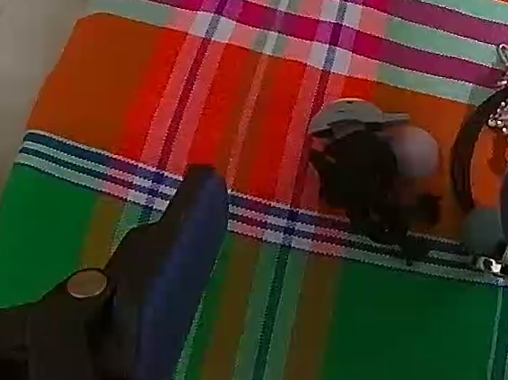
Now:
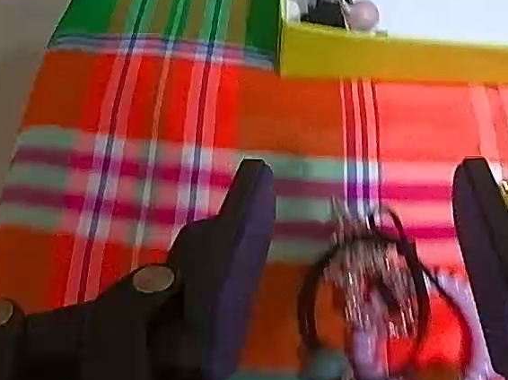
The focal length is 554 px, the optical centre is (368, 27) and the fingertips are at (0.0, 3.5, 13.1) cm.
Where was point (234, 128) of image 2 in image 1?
out of view
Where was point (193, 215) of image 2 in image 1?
[340, 31]
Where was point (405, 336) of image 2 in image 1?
out of view
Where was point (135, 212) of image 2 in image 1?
[267, 20]
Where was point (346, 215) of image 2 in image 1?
out of view
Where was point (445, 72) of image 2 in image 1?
out of view
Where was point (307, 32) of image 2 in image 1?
out of view
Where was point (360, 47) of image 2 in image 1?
out of view
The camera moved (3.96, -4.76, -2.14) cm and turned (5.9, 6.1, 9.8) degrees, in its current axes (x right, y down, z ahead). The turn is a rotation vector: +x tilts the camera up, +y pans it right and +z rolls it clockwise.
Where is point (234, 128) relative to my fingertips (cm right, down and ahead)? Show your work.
Same point in image 1: out of view, so can't triangulate
Estimated depth ≈ 21.4 cm
Right of the camera ≈ -5.4 cm
Down from the camera ≈ 4.0 cm
From the fingertips = (right, down, depth) - fingertips = (-5.4, 4.0, 21.4) - (0.0, 3.5, 13.1) = (-5.4, 0.5, 8.3) cm
Between the fingers? no
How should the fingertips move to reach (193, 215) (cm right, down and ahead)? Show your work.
Same point in image 1: (340, 31)
Lens distortion: too large to triangulate
Estimated depth ≈ 18.8 cm
Right of the camera ≈ -6.4 cm
Down from the camera ≈ 6.9 cm
From the fingertips = (right, down, depth) - fingertips = (-6.4, 6.9, 18.8) - (0.0, 3.5, 13.1) = (-6.4, 3.4, 5.7) cm
Between the fingers? no
